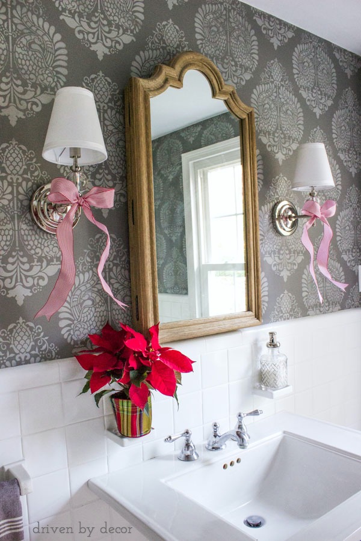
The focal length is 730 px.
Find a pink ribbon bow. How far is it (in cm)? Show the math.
Pixel: (66, 239)
Edges: (48, 320), (74, 185)
Apparent size = √((74 − 48)² + (320 − 185)²) = 137 px
Physical size ≈ 34.0 cm
Depth = focal length × physical size / apparent size = 730 × 34.0 / 137 = 181.2 cm
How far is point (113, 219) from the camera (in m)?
2.001
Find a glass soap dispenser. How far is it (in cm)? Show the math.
Pixel: (273, 366)
Edges: (273, 332), (273, 389)
Apparent size = 389 − 332 = 57 px
Physical size ≈ 17.8 cm
Depth = focal length × physical size / apparent size = 730 × 17.8 / 57 = 228.0 cm
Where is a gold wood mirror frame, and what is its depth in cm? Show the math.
Pixel: (147, 201)
Edges: (175, 56), (190, 335)
Apparent size = √((190 − 175)² + (335 − 56)²) = 279 px
Physical size ≈ 77.7 cm
Depth = focal length × physical size / apparent size = 730 × 77.7 / 279 = 203.3 cm
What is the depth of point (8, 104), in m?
1.823
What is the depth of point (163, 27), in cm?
211.6
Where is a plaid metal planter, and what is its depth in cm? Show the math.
Pixel: (130, 416)
Edges: (112, 394), (145, 434)
Apparent size = √((145 − 112)² + (434 − 394)²) = 52 px
Physical size ≈ 13.5 cm
Depth = focal length × physical size / apparent size = 730 × 13.5 / 52 = 189.5 cm
